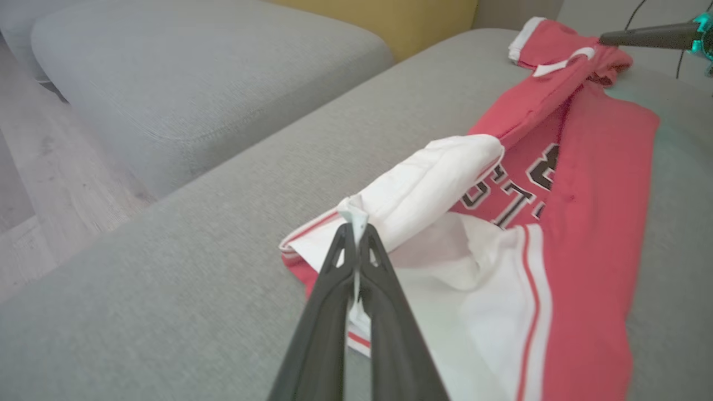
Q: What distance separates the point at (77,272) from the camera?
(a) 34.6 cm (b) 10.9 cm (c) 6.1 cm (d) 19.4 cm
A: d
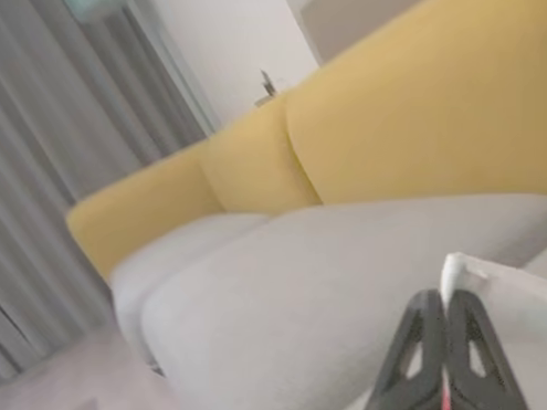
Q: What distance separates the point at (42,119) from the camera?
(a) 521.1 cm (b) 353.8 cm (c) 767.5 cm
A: b
